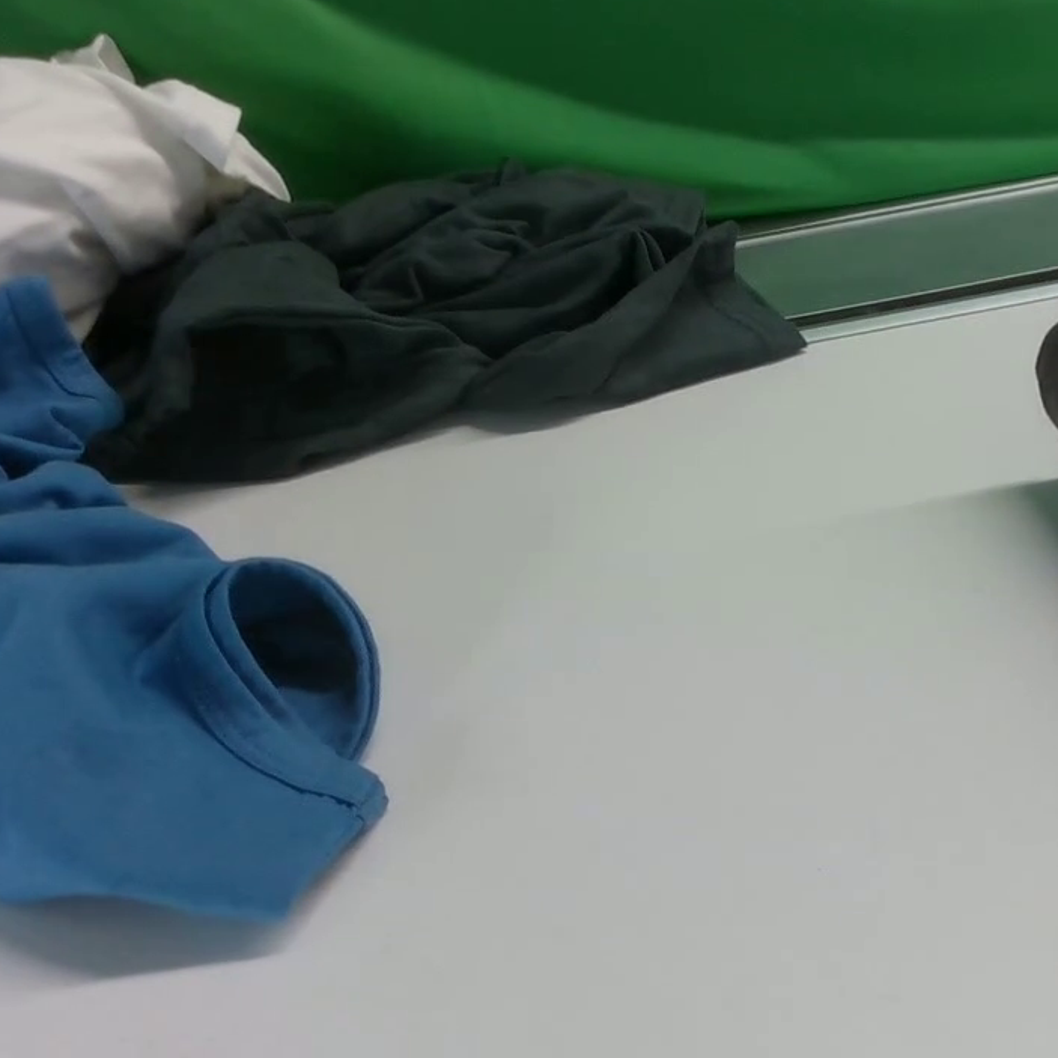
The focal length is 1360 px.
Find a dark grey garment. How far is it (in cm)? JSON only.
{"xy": [509, 288], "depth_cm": 51.6}
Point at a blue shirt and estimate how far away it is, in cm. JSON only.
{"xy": [60, 699], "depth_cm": 33.9}
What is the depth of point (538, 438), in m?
0.499
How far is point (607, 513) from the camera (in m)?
0.451
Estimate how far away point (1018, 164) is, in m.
0.647
